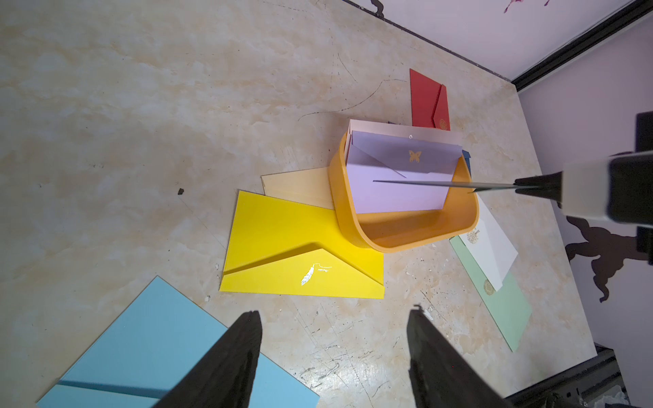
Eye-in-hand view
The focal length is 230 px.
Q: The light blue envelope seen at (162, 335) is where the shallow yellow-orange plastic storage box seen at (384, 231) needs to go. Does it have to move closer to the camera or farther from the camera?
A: Closer.
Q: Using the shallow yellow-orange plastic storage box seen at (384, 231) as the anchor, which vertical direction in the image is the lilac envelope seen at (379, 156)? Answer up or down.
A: Up.
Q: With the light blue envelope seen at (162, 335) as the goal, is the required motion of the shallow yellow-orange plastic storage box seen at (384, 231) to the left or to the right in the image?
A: Left.
